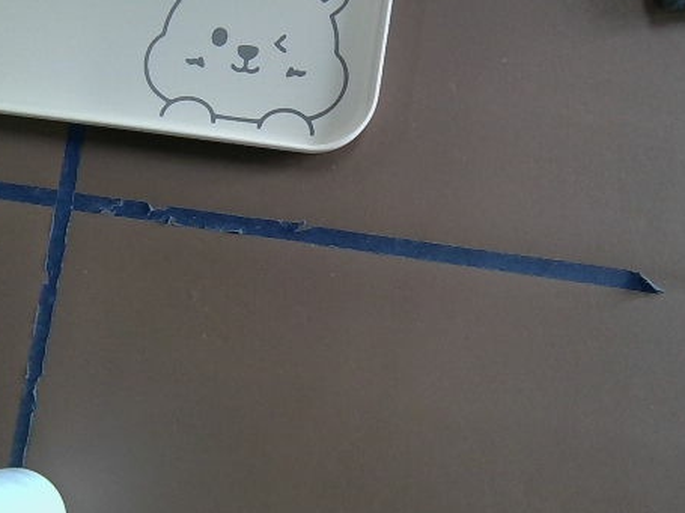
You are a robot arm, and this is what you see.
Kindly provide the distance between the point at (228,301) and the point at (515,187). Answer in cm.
16.4 centimetres
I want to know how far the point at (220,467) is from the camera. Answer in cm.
36.3 centimetres
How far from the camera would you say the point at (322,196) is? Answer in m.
0.376 metres
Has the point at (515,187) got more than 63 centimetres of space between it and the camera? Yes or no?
no
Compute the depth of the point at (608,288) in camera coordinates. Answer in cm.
36.4 centimetres
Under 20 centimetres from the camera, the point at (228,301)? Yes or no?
no
